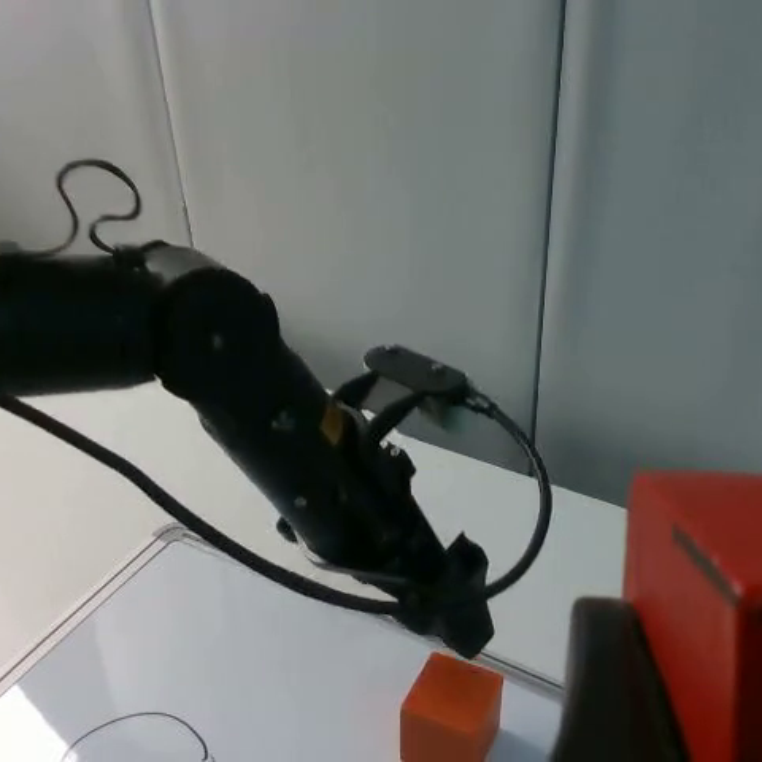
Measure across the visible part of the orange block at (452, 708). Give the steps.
Actual span ≈ 6.2 cm
Opposite edges: (403, 705), (499, 712)
Apparent span = sqrt((499 - 403)^2 + (712 - 705)^2) = 96 px
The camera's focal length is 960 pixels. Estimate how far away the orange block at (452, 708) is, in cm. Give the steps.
Depth = focal length * actual span / apparent span = 960 * 6.2 / 96 = 62.0 cm
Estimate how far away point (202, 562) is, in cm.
75.3
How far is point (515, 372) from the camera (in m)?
0.887
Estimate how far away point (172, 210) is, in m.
1.001
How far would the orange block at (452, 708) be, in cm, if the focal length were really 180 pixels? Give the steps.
Depth = focal length * actual span / apparent span = 180 * 6.2 / 96 = 11.6 cm
